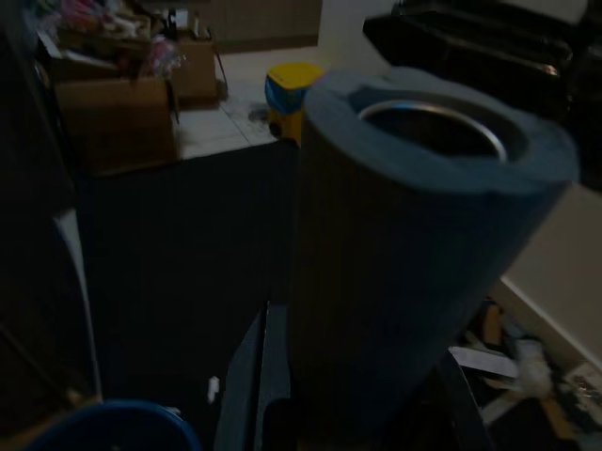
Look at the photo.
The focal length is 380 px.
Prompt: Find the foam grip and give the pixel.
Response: (423, 263)

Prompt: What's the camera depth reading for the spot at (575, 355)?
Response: 924 mm

